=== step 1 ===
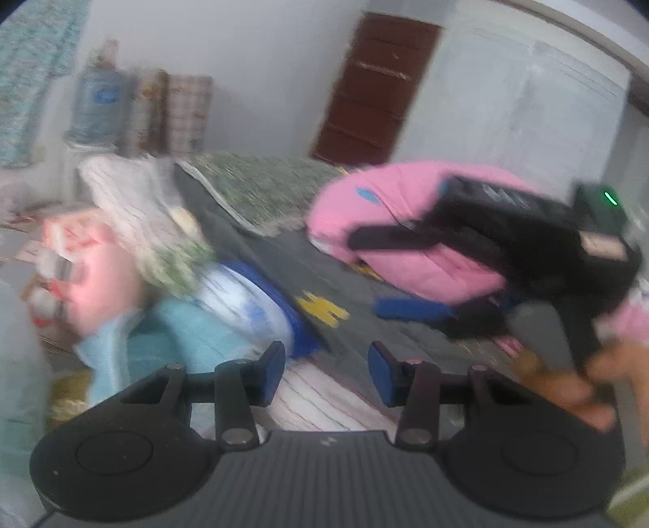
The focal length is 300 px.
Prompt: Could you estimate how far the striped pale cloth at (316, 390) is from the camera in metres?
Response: about 0.24 m

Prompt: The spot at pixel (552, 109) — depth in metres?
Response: about 1.51 m

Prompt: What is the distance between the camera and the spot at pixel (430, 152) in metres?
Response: about 2.14 m

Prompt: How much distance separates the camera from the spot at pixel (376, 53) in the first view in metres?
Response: about 2.08 m

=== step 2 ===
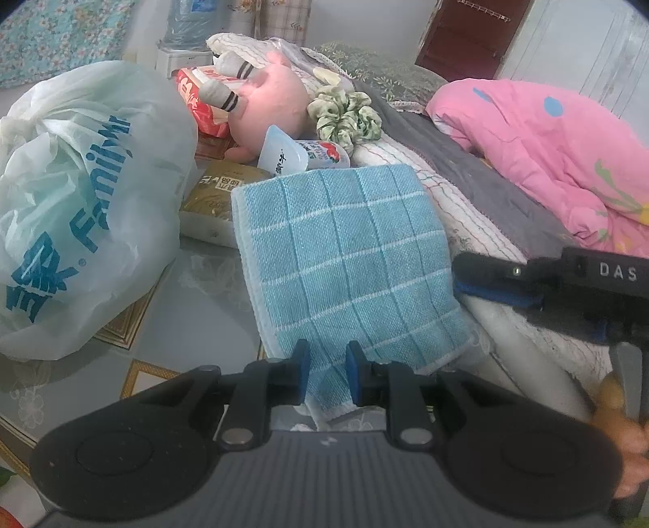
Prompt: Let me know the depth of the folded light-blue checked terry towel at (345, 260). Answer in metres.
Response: about 0.17 m

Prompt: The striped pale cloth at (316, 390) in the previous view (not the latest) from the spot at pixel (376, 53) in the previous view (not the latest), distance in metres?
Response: about 2.77 m

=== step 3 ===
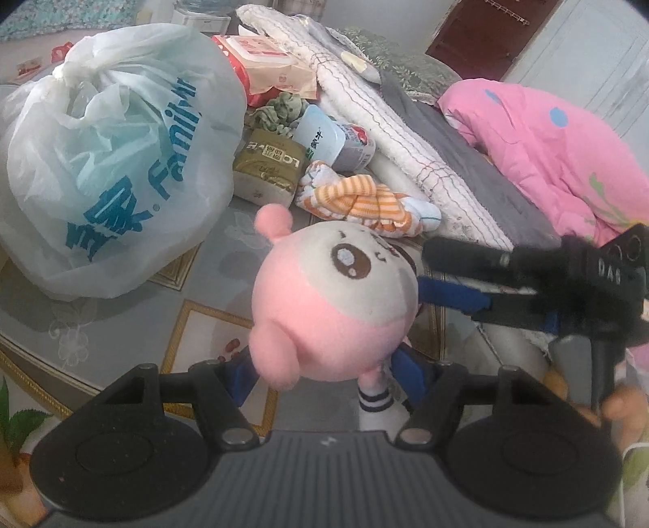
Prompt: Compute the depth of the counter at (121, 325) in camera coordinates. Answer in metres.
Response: about 0.14 m

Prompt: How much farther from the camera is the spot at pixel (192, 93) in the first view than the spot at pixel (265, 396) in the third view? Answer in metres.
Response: 1.16 m

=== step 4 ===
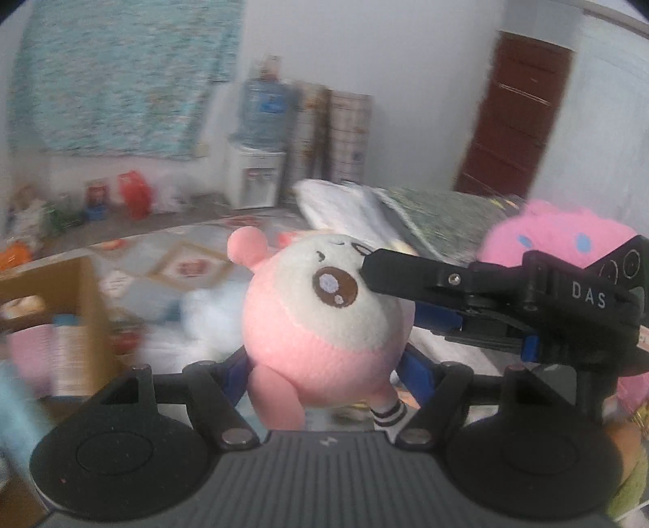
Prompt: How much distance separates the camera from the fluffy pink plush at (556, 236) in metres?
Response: about 0.57 m

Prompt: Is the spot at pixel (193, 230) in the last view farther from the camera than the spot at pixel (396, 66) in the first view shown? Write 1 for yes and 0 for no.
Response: 0

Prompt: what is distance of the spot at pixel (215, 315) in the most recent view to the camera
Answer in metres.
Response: about 0.27 m

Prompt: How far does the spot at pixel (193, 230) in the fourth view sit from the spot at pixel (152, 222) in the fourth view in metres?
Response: about 1.07 m

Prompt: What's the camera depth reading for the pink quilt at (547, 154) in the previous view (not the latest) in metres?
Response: about 0.47 m

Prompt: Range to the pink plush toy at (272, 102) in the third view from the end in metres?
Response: about 0.24 m

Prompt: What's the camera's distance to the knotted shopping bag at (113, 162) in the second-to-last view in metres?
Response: about 0.11 m

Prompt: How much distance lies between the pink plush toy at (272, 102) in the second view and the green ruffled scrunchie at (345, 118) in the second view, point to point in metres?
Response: about 0.07 m

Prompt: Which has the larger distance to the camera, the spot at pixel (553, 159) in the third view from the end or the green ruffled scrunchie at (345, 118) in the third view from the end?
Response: the spot at pixel (553, 159) in the third view from the end

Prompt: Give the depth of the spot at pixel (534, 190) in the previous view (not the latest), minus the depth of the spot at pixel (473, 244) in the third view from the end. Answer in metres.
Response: 0.25 m

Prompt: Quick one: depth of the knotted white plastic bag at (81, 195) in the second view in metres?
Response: about 0.10 m

